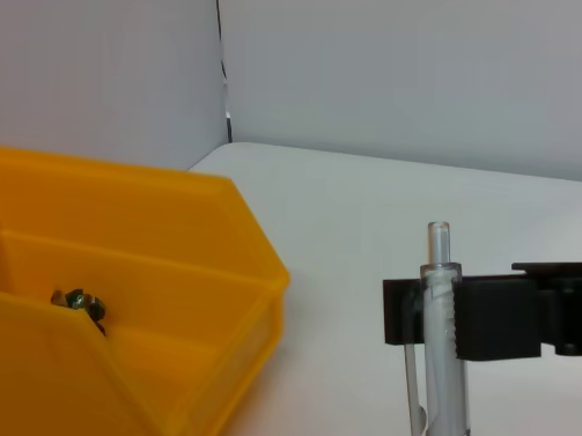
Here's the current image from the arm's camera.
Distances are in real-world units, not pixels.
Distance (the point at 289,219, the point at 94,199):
21.1cm
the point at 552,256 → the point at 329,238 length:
17.0cm
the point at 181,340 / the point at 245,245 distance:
9.0cm
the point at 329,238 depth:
57.4cm
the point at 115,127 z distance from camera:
59.0cm
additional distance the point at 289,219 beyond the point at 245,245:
19.8cm
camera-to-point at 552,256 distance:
53.7cm
